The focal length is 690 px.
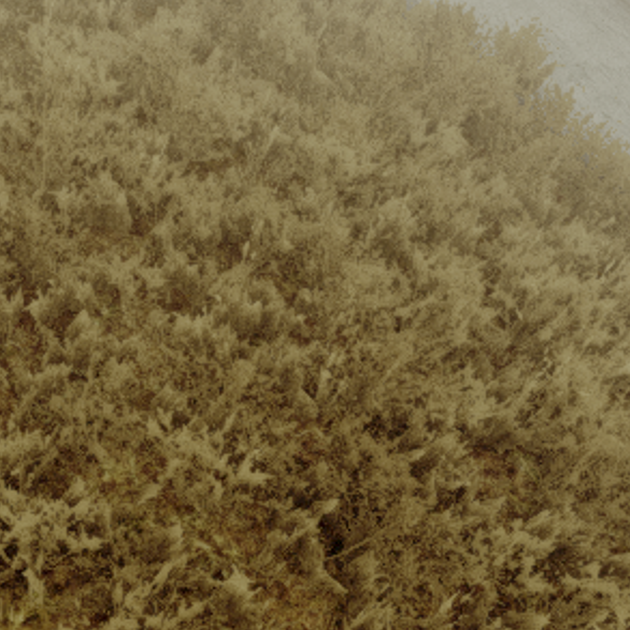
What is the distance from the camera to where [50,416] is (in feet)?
11.4

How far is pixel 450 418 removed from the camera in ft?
13.3

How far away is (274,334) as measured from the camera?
13.7 feet

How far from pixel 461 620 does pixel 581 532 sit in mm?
925

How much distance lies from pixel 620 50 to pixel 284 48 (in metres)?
6.07

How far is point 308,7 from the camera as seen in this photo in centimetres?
710

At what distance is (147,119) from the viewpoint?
5263 millimetres

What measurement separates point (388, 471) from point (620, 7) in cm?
1014

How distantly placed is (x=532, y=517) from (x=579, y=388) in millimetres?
813

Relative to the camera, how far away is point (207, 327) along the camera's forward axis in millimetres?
3903

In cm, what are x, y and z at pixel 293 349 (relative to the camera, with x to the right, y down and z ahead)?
(-14, 20, 385)

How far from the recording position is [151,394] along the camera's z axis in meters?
3.79

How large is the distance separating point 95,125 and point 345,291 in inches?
79.0

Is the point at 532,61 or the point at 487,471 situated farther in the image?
the point at 532,61

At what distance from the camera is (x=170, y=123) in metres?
4.89

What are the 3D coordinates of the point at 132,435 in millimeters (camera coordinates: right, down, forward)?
(-996, 650, 3585)

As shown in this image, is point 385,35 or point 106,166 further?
point 385,35

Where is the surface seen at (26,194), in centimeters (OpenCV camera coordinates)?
(-182, -75, 416)

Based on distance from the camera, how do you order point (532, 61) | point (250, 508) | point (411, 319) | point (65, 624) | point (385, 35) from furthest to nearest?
point (532, 61), point (385, 35), point (411, 319), point (250, 508), point (65, 624)

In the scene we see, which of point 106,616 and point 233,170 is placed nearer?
point 106,616

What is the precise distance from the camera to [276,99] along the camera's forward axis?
5664mm

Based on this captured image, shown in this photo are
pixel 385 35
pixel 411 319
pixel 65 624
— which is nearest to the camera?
pixel 65 624

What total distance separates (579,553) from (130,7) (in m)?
5.34
